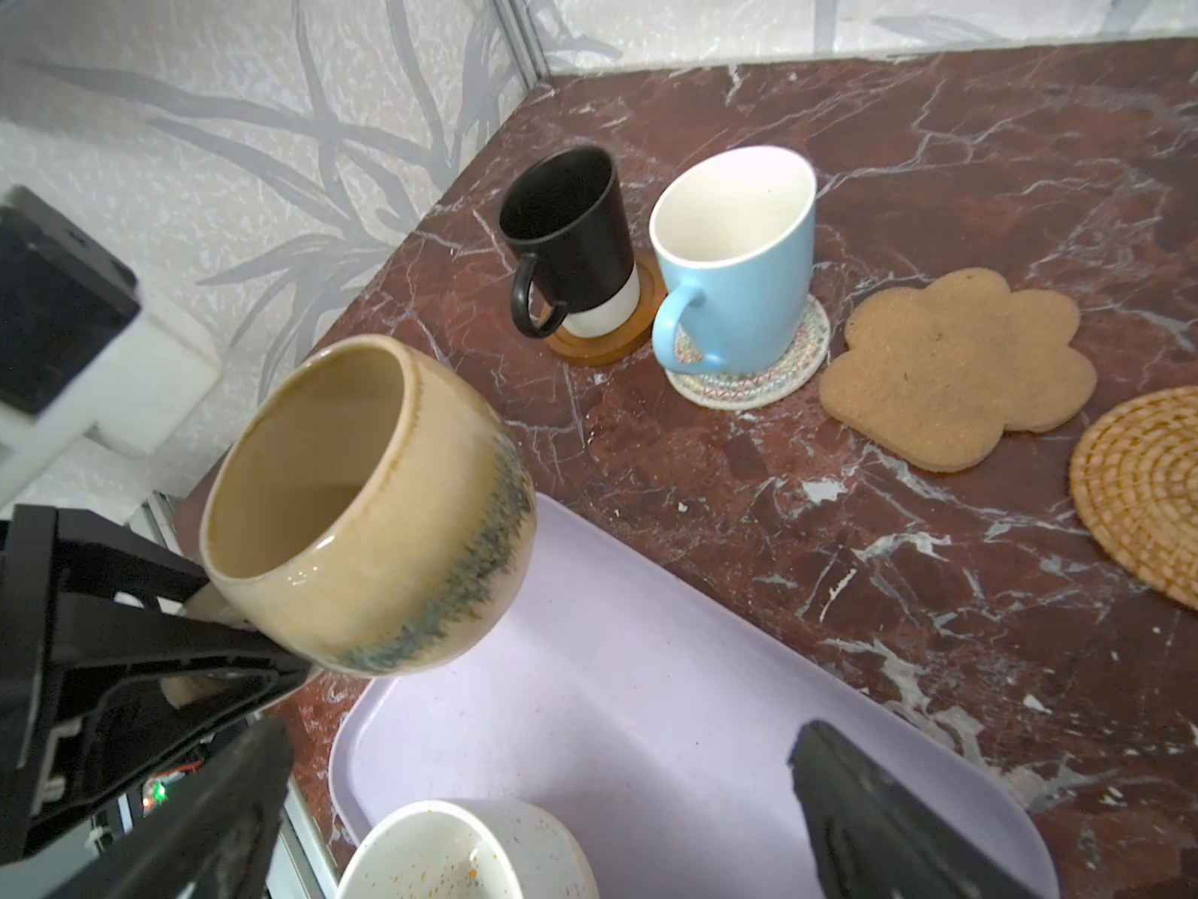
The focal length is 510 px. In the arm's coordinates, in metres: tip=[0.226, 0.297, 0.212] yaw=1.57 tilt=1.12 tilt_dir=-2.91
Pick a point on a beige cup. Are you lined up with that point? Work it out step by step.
Beige cup: at (370, 522)
Spot straight below the gripper: (705, 790)
Offset right in the picture ≈ -0.040 m
Offset up in the picture ≈ 0.049 m
Picture right, in the arm's axes = (cos(yaw), sin(yaw)) = (cos(1.57), sin(1.57)) = (0.001, 1.000)
Picture up, in the arm's axes = (-sin(yaw), cos(yaw)) = (-1.000, 0.001)
Move = offset right · picture right + offset up · picture up = -0.040 · (0.001, 1.000) + 0.049 · (-1.000, 0.001) = (-0.049, -0.040) m
Target = tip + move = (0.226, 0.297) + (-0.049, -0.040) = (0.177, 0.257) m
Distance to move = √((-0.049)² + (-0.040)²) = 0.063 m
Lined up (within 0.02 m)? 0.063 ≥ 0.02, so no
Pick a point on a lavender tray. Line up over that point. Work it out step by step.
Lavender tray: at (624, 709)
Spot straight below the gripper: (705, 790)
Offset right in the picture ≈ -0.036 m
Offset up in the picture ≈ 0.037 m
Picture right, in the arm's axes = (cos(yaw), sin(yaw)) = (cos(1.57), sin(1.57)) = (0.001, 1.000)
Picture up, in the arm's axes = (-sin(yaw), cos(yaw)) = (-1.000, 0.001)
Move = offset right · picture right + offset up · picture up = -0.036 · (0.001, 1.000) + 0.037 · (-1.000, 0.001) = (-0.037, -0.036) m
Target = tip + move = (0.226, 0.297) + (-0.037, -0.036) = (0.189, 0.261) m
Distance to move = √((-0.037)² + (-0.036)²) = 0.052 m
Lined up already (within 0.02 m)? 0.052 ≥ 0.02, so no
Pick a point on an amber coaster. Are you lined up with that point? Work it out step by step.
Amber coaster: at (600, 350)
Spot straight below the gripper: (705, 790)
Offset right in the picture ≈ -0.024 m
Offset up in the picture ≈ 0.274 m
Picture right, in the arm's axes = (cos(yaw), sin(yaw)) = (cos(1.57), sin(1.57)) = (0.001, 1.000)
Picture up, in the arm's axes = (-sin(yaw), cos(yaw)) = (-1.000, 0.001)
Move = offset right · picture right + offset up · picture up = -0.024 · (0.001, 1.000) + 0.274 · (-1.000, 0.001) = (-0.274, -0.024) m
Target = tip + move = (0.226, 0.297) + (-0.274, -0.024) = (-0.048, 0.273) m
Distance to move = √((-0.274)² + (-0.024)²) = 0.275 m
Lined up (within 0.02 m)? 0.275 ≥ 0.02, so no
